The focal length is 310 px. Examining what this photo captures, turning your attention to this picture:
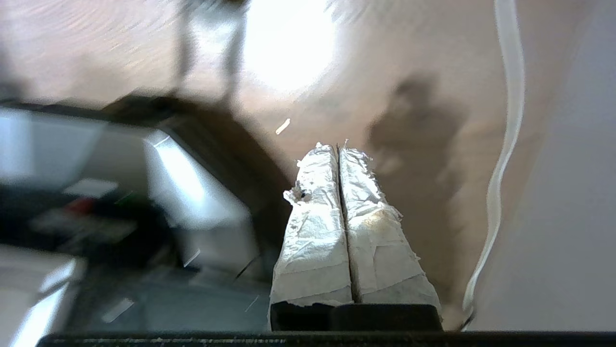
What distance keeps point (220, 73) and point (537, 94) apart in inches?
23.19

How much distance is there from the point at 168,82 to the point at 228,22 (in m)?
0.166

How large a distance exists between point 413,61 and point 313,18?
195 millimetres

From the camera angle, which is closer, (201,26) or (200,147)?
(200,147)

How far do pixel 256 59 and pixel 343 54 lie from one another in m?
0.162

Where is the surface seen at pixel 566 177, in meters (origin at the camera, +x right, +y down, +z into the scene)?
(0.425, 0.002, 0.513)

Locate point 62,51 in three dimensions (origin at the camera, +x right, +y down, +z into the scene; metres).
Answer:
(-0.485, -0.242, 0.602)

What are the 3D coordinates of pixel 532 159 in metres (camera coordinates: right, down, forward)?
(0.436, -0.032, 0.607)

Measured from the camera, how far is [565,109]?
1.734 ft

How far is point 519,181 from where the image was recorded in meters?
0.635

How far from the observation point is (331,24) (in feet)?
1.796

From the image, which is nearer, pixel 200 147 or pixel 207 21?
pixel 200 147

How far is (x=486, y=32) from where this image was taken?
0.531 m

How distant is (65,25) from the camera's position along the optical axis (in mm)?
584

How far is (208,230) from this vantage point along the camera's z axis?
1.446 ft

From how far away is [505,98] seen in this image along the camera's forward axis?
0.570 m

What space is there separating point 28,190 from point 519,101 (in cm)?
80.9

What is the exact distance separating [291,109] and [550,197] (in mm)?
493

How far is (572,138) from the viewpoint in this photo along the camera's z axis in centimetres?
50.7

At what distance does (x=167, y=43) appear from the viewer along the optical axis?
0.581 metres
